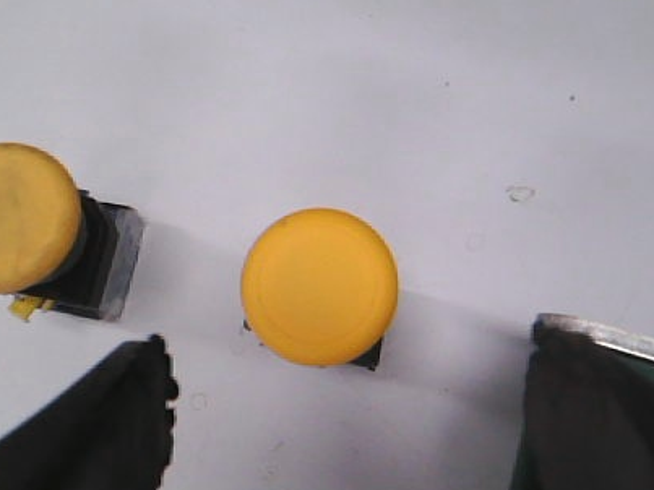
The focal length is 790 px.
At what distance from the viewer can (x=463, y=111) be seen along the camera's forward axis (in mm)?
278

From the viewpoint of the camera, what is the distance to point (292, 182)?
0.28 m

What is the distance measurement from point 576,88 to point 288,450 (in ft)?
0.52

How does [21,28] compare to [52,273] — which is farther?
[21,28]

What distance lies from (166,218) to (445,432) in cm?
11.7

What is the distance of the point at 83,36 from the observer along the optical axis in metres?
0.29

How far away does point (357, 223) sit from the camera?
196 mm

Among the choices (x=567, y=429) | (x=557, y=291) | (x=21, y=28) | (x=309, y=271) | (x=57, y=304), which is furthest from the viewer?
(x=21, y=28)

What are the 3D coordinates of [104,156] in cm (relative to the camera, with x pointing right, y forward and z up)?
(-7.7, 27.9, 3.1)

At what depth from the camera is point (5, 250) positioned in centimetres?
19.6

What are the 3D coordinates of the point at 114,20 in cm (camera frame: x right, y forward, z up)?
(-7.8, 29.0, 8.2)

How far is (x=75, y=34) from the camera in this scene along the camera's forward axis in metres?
0.29

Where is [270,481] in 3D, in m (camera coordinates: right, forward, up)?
(-0.018, 0.254, -0.074)

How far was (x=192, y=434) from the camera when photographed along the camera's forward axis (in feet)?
0.85

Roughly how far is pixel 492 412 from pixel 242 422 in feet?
0.26

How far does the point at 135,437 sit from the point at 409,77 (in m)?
0.20

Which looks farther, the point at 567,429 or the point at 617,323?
the point at 617,323

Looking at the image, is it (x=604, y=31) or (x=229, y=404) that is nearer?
(x=229, y=404)

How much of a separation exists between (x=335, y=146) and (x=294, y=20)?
0.05 metres

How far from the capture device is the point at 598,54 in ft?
0.92

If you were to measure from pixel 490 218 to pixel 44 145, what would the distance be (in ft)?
0.52

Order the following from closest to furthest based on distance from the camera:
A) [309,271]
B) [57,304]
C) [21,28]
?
[309,271] → [57,304] → [21,28]

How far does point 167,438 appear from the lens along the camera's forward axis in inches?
4.83
